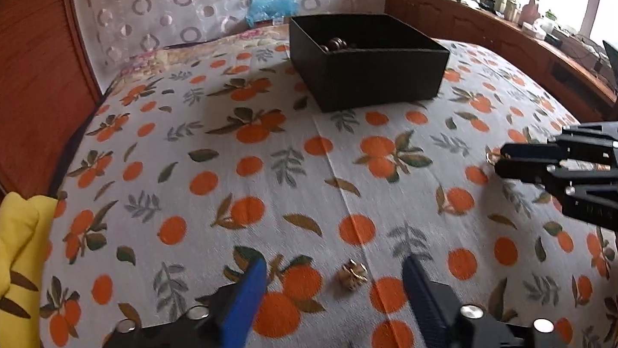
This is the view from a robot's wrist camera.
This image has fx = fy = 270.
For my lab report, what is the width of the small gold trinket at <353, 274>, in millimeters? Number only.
15
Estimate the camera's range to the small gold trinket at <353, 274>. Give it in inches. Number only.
5.1
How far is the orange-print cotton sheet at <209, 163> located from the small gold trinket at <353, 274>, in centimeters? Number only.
12.8
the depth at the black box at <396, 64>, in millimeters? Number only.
201
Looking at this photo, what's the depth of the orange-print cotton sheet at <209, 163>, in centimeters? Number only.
17.8
